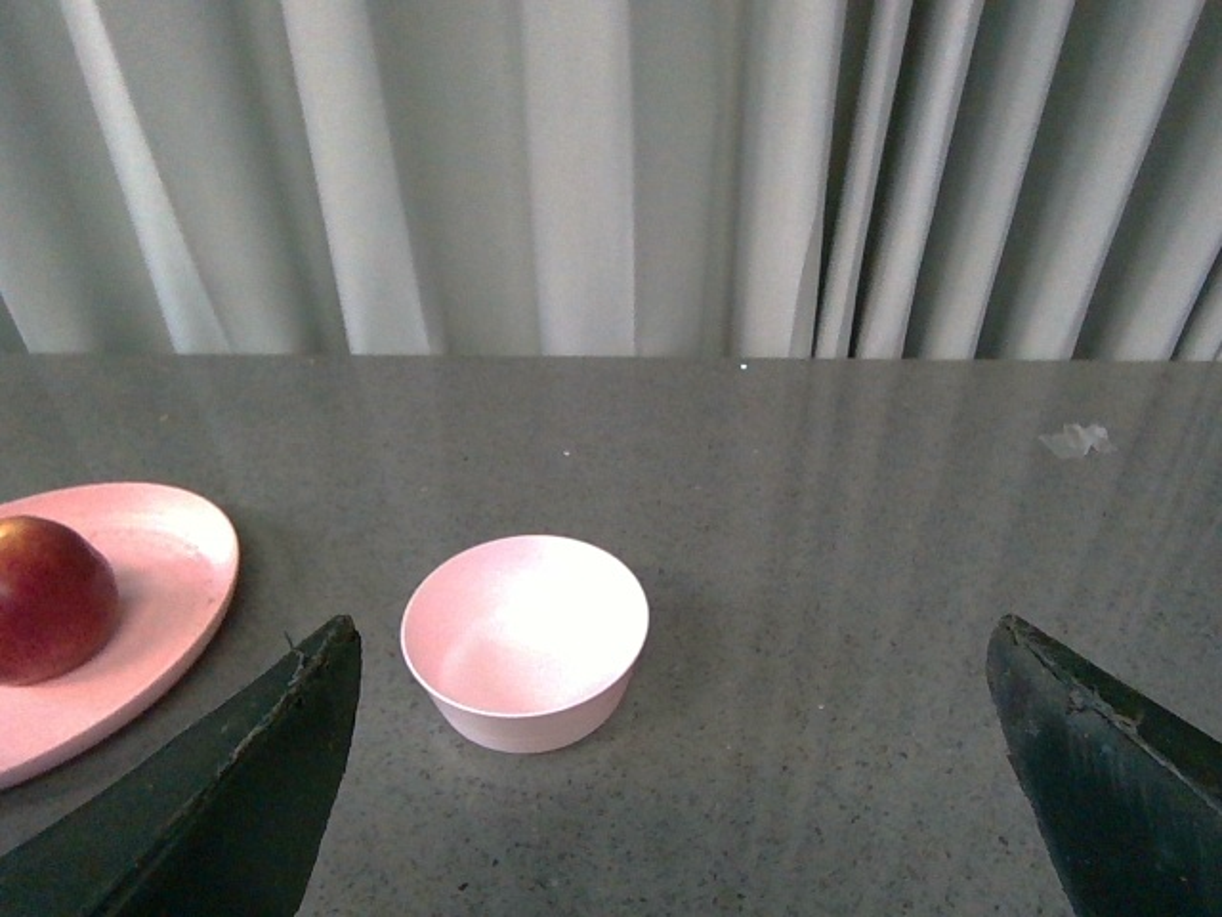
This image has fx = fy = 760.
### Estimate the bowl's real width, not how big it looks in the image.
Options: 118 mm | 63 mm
118 mm

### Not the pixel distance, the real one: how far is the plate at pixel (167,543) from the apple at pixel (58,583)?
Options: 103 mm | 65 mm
103 mm

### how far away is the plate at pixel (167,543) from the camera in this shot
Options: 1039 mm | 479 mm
479 mm

